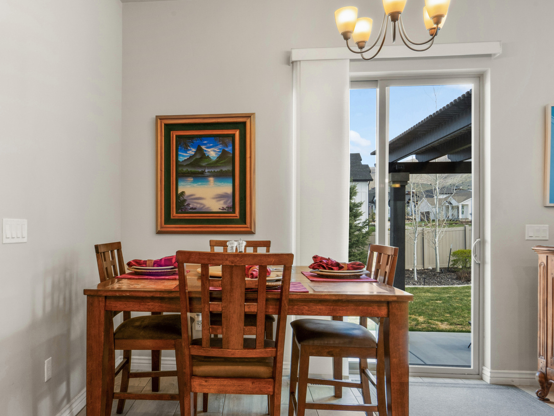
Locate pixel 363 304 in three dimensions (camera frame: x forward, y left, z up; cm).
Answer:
(177, -33, -39)

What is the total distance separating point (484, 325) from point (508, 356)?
0.81ft

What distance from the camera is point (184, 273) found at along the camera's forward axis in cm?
149

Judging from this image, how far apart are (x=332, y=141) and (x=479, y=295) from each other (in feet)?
5.20

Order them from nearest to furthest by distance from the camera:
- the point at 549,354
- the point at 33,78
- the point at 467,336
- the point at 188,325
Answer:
the point at 188,325
the point at 33,78
the point at 549,354
the point at 467,336

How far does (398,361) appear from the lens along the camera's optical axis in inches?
67.6

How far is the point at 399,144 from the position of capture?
3514 millimetres

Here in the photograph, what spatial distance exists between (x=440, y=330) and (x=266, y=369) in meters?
2.35

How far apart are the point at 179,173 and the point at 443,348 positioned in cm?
245

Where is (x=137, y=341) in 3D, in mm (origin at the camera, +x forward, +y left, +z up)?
(1938, 668, -636)

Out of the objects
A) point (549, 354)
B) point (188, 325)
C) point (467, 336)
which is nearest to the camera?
point (188, 325)

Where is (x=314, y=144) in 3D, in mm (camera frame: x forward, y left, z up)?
(3257, -252, 454)

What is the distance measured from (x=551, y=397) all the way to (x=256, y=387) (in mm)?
2374

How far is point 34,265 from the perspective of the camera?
6.19 feet

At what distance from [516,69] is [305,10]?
154 centimetres

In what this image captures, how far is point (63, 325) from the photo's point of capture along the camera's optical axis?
220cm

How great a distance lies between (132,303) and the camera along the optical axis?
1.70 m

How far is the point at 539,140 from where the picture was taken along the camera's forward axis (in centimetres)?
337

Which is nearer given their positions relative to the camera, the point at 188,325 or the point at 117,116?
the point at 188,325

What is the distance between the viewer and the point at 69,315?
2.28 meters

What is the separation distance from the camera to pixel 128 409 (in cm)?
241

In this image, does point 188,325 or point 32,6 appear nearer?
point 188,325

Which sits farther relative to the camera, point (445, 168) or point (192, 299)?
point (445, 168)
